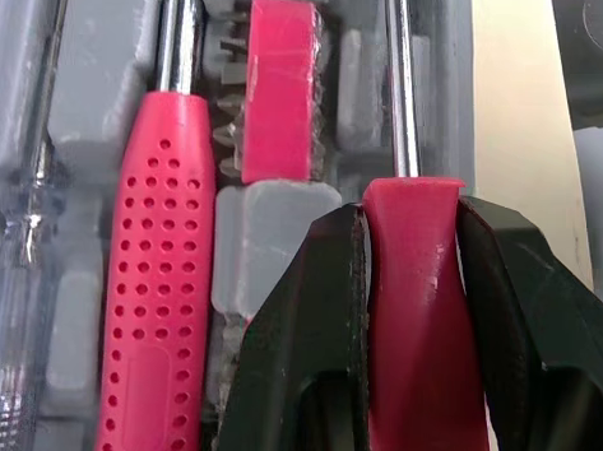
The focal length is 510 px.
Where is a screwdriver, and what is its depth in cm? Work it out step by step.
Position in the image: (159, 275)
Endpoints: (119, 185), (213, 190)
Apparent size = sqrt((213 - 119)^2 + (190 - 185)^2) = 94 px
True size: about 2.1 cm
Depth = focal length * true size / apparent size = 510 * 2.1 / 94 = 11.4 cm
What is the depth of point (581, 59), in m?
0.246
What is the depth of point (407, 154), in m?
0.109
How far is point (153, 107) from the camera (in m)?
0.115
